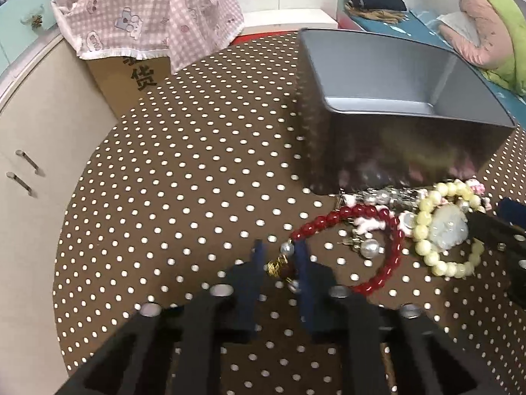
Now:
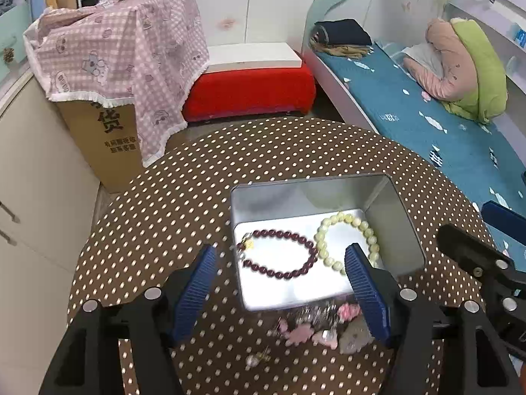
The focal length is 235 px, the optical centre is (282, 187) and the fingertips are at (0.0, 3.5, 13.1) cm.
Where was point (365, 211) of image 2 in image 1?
[435, 103]
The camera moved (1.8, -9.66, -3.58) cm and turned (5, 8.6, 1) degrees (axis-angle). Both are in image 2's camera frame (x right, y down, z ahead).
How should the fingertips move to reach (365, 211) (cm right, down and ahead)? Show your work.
In image 1: (435, 103)
Lens distortion: too large to triangulate
Depth by eye ≈ 24.6 cm
Right of the camera ≈ 9.1 cm
Down from the camera ≈ 2.5 cm
Offset = (right, down, depth) - fingertips = (9.1, 2.5, 24.6) - (0.0, 3.5, 13.1) = (9.1, -1.0, 11.5) cm
Would the fingertips close on that exact spot? no
